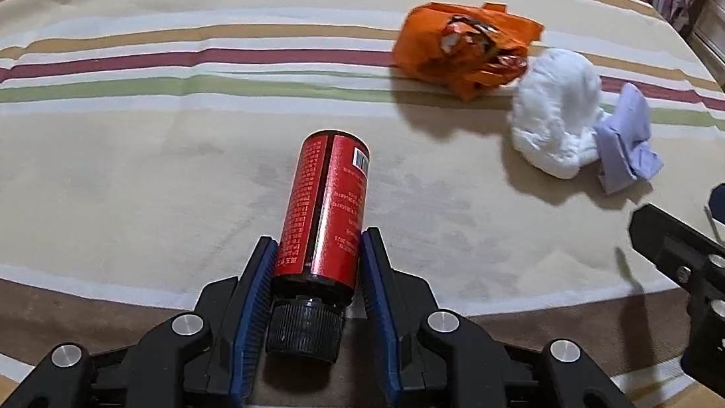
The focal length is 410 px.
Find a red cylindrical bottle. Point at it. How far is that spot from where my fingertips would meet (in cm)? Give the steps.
Where the fingertips would meet: at (313, 252), depth ≈ 13.1 cm
Red cylindrical bottle: at (313, 280), depth ≈ 9.9 cm
Forward = object depth - fingertip depth = 9.9 - 13.1 = -3.2 cm
Right of the fingertips ≈ 0.0 cm
Down from the fingertips ≈ -0.1 cm
Straight-line distance = √(forward² + right² + down²) = √((-3.2)² + 0.0² + (-0.1)²) = 3.2 cm
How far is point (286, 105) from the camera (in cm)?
16.9
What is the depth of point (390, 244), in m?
0.130
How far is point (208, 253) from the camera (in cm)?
12.8
